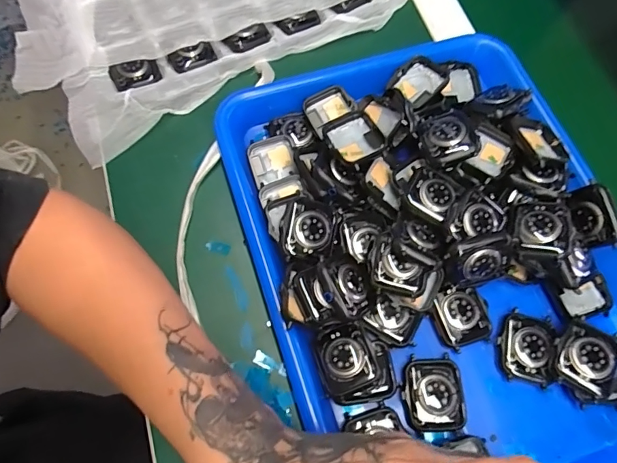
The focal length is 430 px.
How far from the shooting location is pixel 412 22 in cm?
41.4

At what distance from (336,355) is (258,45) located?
0.262 metres

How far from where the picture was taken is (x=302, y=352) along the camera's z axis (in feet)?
0.908

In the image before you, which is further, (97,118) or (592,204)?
(97,118)

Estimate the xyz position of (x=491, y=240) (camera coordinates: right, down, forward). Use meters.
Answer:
(0.118, 0.006, 0.278)

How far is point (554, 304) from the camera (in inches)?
11.97

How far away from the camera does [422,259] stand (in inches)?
10.91

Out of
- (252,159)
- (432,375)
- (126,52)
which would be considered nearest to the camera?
(432,375)

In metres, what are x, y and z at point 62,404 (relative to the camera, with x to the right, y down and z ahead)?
(-0.250, 0.176, 0.439)

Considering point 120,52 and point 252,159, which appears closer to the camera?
point 252,159

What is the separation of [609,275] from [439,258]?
124mm

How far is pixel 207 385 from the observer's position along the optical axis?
8.35 inches

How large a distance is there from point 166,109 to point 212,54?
0.064m

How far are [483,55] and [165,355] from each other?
0.333 m

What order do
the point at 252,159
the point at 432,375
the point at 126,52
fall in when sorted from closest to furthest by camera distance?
the point at 432,375
the point at 252,159
the point at 126,52

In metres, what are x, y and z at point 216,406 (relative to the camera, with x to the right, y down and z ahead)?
(-0.044, 0.083, 0.206)

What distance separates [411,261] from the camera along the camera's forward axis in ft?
0.921

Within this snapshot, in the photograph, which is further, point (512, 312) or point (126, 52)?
point (126, 52)

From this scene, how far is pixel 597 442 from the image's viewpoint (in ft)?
0.899

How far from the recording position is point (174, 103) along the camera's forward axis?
350 mm

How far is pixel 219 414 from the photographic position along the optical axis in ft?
0.669

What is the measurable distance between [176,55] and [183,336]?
24.7 centimetres

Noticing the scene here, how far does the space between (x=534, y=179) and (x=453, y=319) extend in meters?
0.116
